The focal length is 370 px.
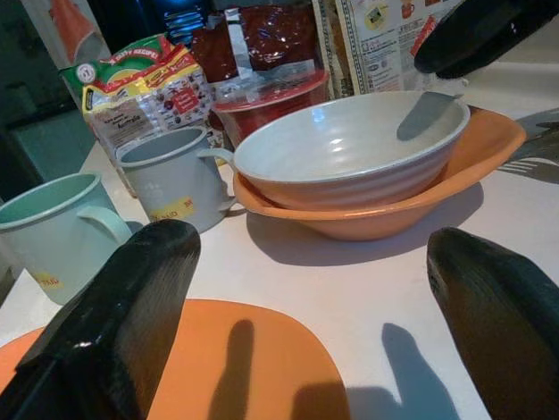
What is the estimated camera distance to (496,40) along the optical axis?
203 millimetres

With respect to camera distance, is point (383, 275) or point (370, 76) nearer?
point (383, 275)

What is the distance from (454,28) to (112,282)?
0.703 feet

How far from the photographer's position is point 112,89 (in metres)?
0.423

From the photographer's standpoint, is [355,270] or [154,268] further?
[355,270]

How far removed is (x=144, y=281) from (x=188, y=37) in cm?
53.0

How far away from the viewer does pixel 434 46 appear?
0.209 metres

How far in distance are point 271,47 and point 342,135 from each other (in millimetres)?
183

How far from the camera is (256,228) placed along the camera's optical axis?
30.6 centimetres

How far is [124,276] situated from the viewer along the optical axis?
0.227 feet

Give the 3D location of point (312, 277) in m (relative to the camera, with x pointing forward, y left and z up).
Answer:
(0.234, -0.022, -0.044)

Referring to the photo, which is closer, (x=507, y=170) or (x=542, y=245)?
(x=542, y=245)

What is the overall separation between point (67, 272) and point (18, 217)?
0.062 m

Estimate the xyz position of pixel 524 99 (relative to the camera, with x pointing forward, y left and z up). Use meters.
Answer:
(0.379, -0.259, 0.116)

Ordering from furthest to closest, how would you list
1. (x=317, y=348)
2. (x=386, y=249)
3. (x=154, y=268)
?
(x=386, y=249), (x=317, y=348), (x=154, y=268)

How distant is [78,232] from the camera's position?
26.0cm

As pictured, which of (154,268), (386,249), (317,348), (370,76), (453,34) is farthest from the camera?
(370,76)

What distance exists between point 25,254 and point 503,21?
0.332 metres

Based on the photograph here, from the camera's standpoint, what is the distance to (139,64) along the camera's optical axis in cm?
47.1

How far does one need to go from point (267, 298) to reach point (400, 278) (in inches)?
3.23

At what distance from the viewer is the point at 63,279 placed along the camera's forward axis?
0.887ft

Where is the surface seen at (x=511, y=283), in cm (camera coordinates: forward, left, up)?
(6.8, -4.4, -1.4)

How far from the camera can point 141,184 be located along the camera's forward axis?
0.994 ft
